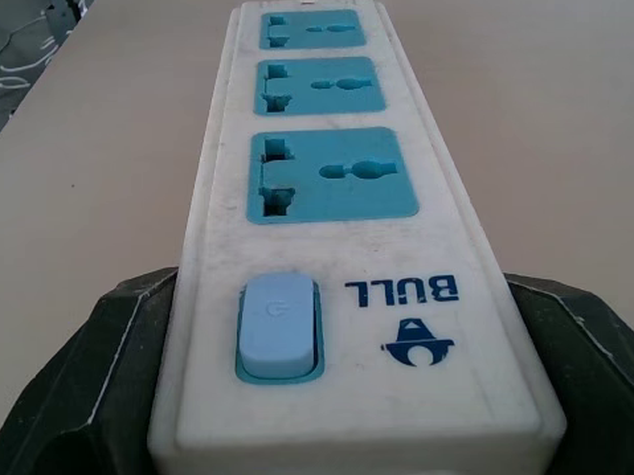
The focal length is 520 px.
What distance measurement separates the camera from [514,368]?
0.072 metres

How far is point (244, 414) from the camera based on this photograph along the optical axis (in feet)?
0.220

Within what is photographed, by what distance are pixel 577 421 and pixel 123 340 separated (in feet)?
0.194

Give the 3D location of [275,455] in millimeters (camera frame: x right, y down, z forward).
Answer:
(-5, 28, 66)

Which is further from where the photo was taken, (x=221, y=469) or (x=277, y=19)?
(x=277, y=19)

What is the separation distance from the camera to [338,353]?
0.075 m

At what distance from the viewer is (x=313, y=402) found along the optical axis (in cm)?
6.9

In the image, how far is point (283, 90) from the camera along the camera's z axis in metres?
0.138

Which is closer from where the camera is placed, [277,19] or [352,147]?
[352,147]

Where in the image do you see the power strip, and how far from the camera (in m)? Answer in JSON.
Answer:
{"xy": [335, 249], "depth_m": 0.091}

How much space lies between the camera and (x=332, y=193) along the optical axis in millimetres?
105

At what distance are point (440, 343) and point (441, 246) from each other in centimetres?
2.1

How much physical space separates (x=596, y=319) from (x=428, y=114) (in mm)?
72

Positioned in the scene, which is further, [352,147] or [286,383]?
[352,147]

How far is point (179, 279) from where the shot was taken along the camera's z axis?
89 millimetres

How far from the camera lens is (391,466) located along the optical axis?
0.069m

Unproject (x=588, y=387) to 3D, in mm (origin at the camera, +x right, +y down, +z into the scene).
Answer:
(34, 19, 66)
